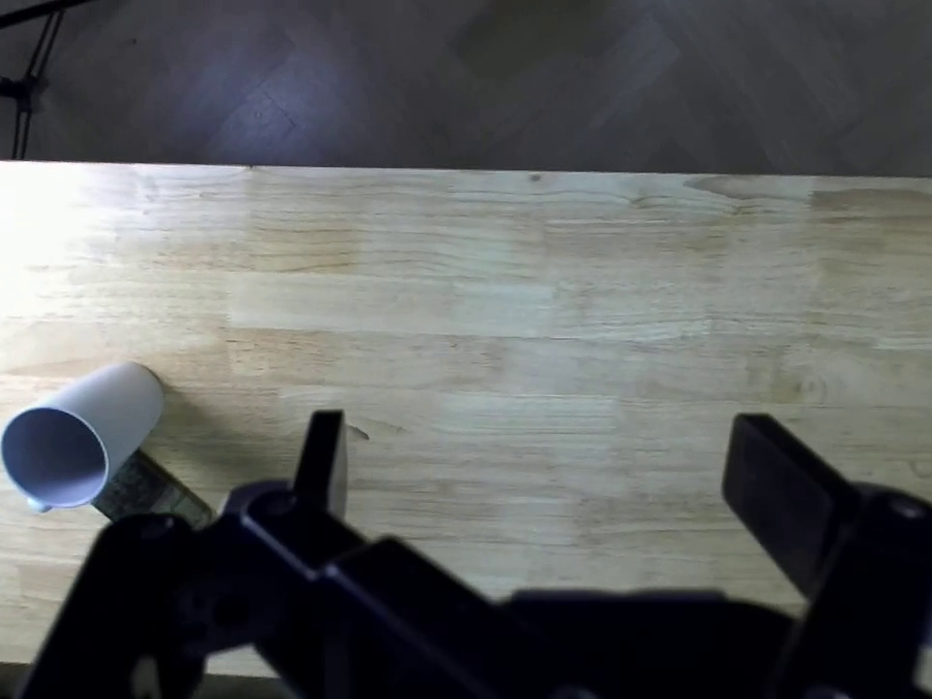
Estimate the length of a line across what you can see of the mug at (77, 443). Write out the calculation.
True size ≈ 13.4 cm
Edges: (12, 480), (162, 397)
Size in pixels = √((162 − 12)² + (480 − 397)²) = 171 px
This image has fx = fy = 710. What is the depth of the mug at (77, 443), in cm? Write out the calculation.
Depth = focal length × true size ÷ size in pixels = 710 × 13.4 ÷ 171 = 55.6 cm
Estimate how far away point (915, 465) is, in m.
0.623
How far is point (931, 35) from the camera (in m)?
1.135
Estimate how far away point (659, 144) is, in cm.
120.9
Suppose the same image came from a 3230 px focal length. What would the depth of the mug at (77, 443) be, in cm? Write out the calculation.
Depth = focal length × true size ÷ size in pixels = 3230 × 13.4 ÷ 171 = 253.1 cm
